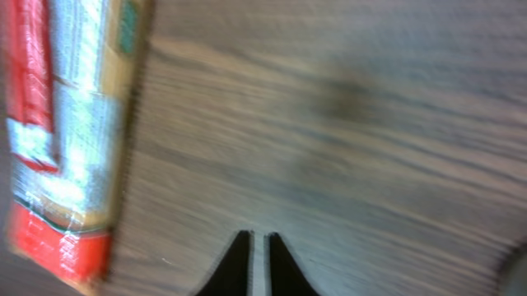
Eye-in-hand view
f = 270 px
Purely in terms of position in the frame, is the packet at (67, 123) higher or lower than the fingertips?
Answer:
higher
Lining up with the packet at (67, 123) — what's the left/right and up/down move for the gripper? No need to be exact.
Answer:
0.12 m left, 0.02 m up
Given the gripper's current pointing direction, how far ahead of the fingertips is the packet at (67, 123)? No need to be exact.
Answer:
0.08 m
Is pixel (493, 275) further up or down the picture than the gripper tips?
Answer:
down
